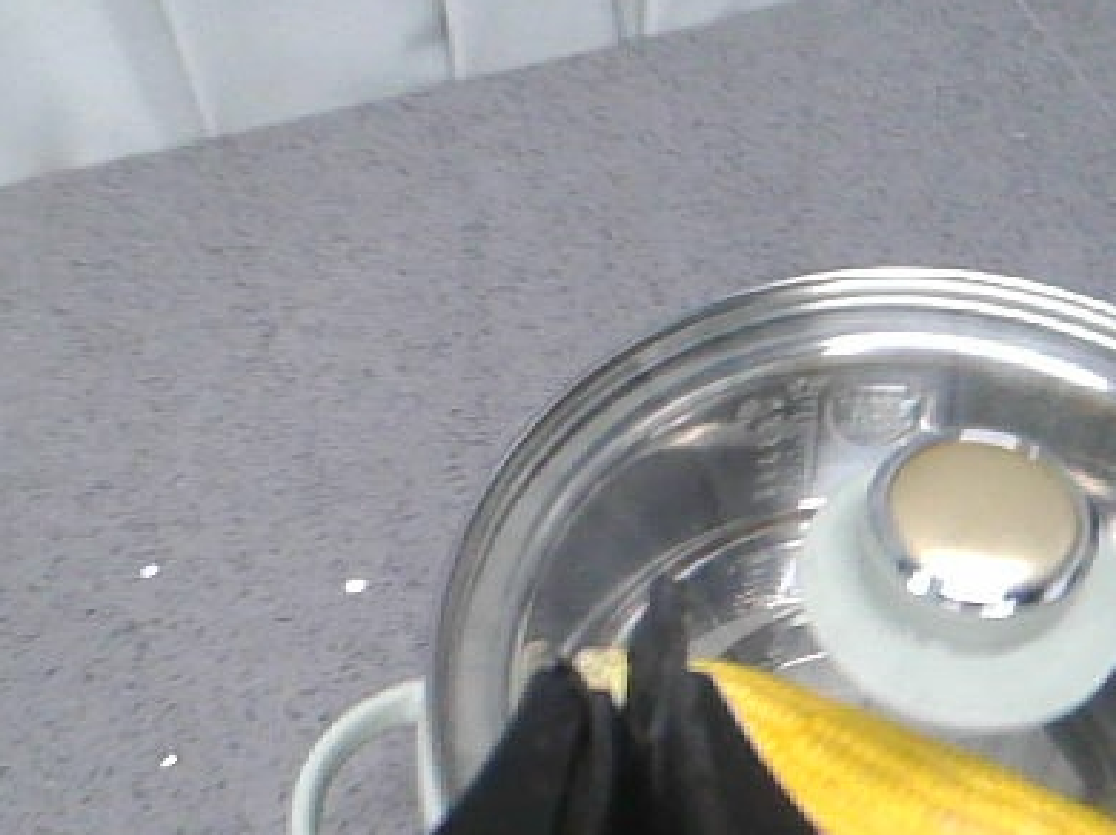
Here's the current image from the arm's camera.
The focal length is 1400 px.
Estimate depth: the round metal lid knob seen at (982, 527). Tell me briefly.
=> Approximately 282 millimetres.
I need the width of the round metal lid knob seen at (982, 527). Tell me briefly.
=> 41 millimetres
